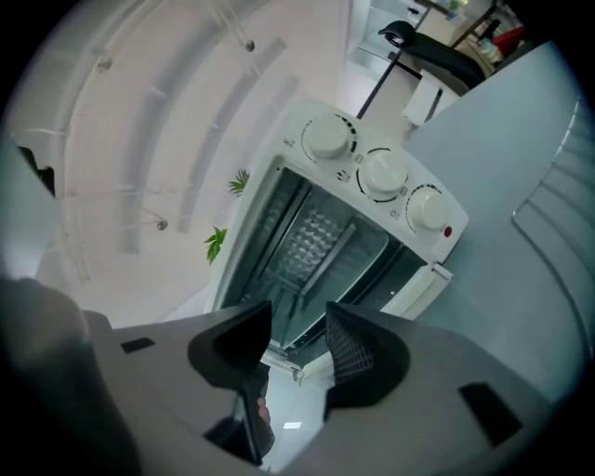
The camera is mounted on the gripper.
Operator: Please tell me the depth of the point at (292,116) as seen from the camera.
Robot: About 11.6 centimetres
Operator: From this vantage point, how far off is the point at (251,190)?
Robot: About 14.4 centimetres
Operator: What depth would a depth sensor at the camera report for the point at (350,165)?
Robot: About 12.0 centimetres
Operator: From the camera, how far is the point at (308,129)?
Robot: About 11.3 centimetres
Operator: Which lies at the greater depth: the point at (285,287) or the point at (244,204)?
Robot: The point at (285,287)
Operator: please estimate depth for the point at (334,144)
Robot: About 10.8 centimetres
